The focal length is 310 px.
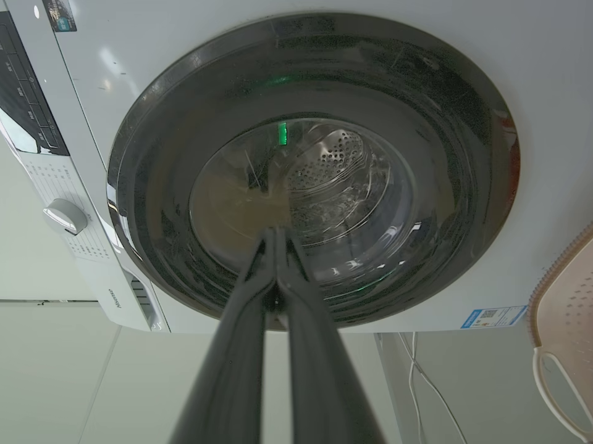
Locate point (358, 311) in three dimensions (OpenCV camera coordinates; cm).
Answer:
(10.2, 14.9, 51.8)

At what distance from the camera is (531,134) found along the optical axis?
382 mm

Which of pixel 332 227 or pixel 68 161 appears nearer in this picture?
pixel 68 161

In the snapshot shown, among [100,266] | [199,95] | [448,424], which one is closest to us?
[199,95]

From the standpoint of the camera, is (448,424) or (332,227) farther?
(448,424)

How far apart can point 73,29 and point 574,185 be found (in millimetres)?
641

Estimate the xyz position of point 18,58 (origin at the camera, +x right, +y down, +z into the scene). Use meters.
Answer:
(-0.297, -0.176, 0.290)

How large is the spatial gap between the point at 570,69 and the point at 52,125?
23.11 inches

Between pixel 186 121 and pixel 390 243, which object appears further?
pixel 390 243

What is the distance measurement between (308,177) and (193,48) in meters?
0.214

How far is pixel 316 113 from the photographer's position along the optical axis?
303mm

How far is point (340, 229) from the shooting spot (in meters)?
0.488

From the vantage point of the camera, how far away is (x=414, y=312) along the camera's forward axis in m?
0.583

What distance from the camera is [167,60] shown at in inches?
11.26

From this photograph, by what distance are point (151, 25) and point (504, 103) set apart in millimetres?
364

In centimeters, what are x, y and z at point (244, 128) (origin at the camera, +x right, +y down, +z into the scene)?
(-5.3, -9.5, 30.4)

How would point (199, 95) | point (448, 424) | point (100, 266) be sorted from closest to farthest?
point (199, 95) → point (100, 266) → point (448, 424)

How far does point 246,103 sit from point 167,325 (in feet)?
1.460

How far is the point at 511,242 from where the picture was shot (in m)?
0.494

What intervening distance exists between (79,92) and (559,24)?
49.7 centimetres

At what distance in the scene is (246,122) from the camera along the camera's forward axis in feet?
0.978

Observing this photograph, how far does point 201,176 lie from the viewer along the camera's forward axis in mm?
343

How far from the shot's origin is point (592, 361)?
0.439 m
